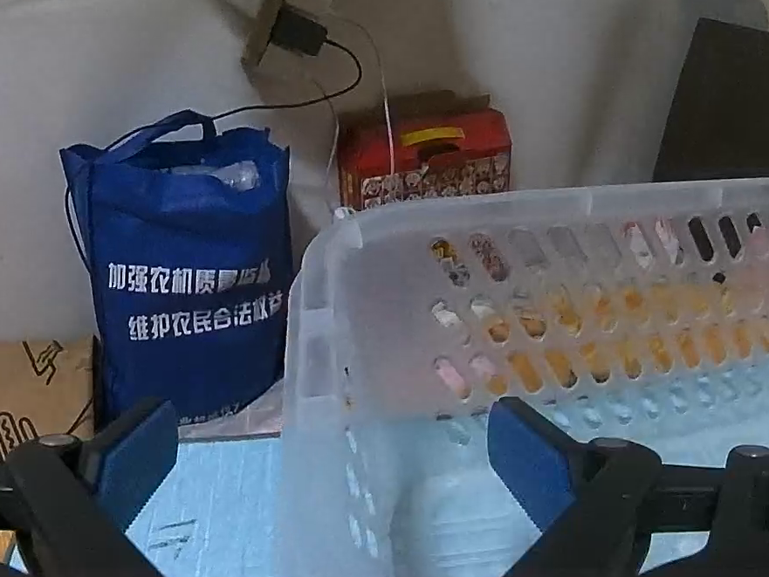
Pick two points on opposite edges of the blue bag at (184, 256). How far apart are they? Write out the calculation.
Real size ≈ 38.7 cm
Edges: (170, 116), (202, 422)
Apparent size = √((202 - 170)² + (422 - 116)²) = 308 px
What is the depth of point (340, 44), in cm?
85.0
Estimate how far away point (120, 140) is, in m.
0.767
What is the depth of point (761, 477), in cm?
8.0
